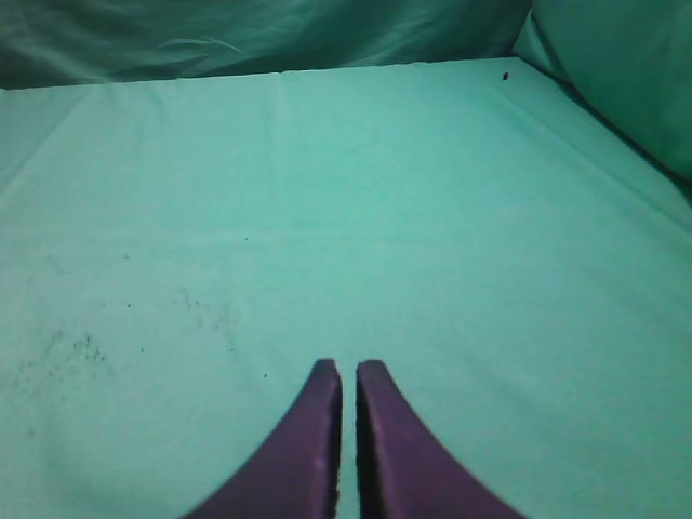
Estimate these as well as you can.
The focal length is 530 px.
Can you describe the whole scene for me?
A gripper's two dark fingers reach in from the bottom of the photo over a mostly bare green surface. Darker green material rises along the back and the right side. Nothing is set out on the surface to pick up.
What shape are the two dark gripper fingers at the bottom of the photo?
They are wedge-shaped, each narrowing to a blunt tip at the top.
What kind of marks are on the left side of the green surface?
Small dark specks and smudges
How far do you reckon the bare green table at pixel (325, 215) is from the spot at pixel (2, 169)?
about 327 millimetres
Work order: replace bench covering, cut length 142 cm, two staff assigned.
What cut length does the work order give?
142 cm
